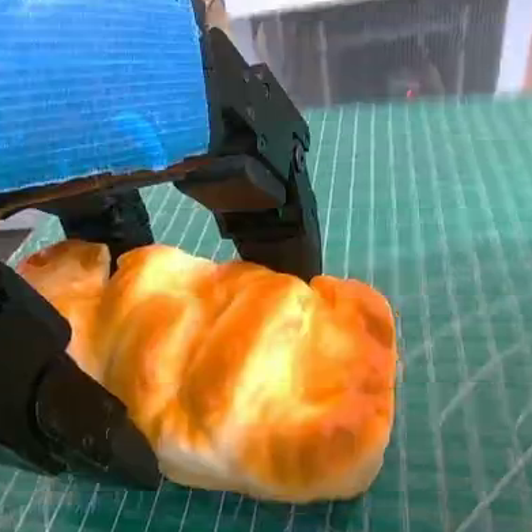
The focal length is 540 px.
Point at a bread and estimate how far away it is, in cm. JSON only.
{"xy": [240, 380], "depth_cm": 12.2}
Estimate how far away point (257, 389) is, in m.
0.123
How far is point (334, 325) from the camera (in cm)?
13.7
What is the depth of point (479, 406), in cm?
15.5
